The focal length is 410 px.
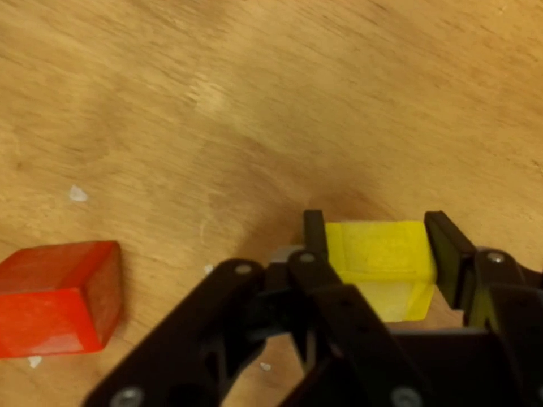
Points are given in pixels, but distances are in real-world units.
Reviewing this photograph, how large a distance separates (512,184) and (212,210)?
0.456ft

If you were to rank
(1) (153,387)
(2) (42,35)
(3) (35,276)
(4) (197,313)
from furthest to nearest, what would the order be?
(2) (42,35), (3) (35,276), (4) (197,313), (1) (153,387)

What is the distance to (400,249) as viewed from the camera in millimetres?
152

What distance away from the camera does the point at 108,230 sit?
0.603 feet

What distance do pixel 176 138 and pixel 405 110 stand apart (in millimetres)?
103

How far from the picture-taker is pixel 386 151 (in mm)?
185

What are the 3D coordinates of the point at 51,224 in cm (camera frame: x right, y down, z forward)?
(-9.2, 0.9, 18.3)

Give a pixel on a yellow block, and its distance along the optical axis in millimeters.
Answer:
(384, 252), 152 millimeters

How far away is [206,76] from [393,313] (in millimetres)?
125

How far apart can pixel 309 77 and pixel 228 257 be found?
0.087 m

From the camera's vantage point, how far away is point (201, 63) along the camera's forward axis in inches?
7.15

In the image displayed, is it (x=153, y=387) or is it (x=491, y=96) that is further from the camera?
(x=491, y=96)

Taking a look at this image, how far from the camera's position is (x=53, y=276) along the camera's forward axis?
15.7 centimetres

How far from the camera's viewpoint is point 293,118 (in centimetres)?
18.3

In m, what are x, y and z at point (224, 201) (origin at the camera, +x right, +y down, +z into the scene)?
(-0.020, -0.001, 0.184)

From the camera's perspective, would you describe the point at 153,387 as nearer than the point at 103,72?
Yes

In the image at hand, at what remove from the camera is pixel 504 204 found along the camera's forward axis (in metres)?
0.187

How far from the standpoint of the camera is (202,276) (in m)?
0.186
